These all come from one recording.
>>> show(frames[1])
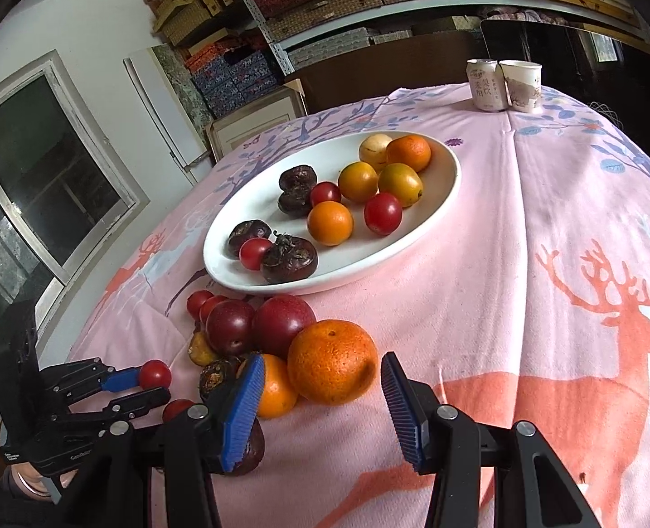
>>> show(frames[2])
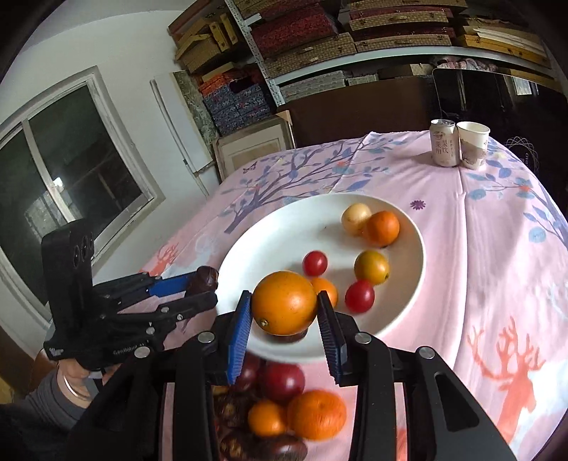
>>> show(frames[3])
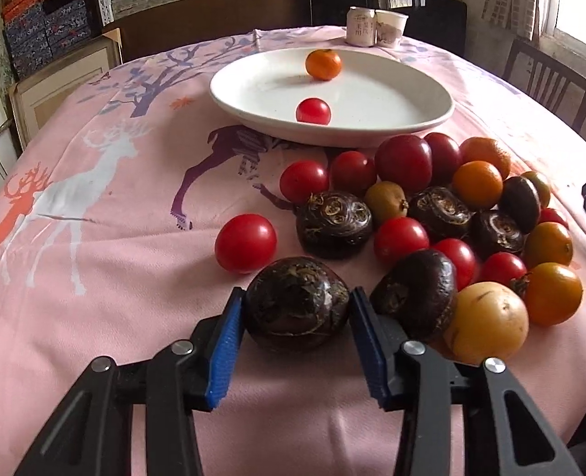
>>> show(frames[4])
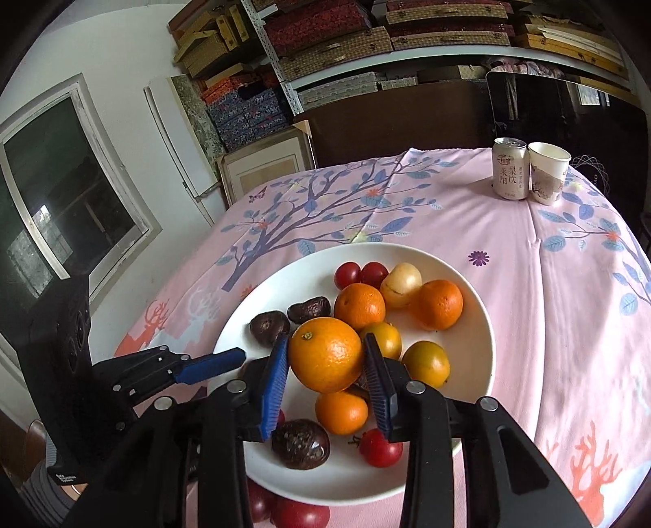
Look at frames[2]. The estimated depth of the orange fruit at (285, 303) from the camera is 10.9 centimetres.
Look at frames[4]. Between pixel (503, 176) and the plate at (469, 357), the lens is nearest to the plate at (469, 357).
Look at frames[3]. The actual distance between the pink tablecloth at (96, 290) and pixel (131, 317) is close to 3.4 centimetres.
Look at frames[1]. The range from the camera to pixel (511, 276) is 14.8 centimetres.
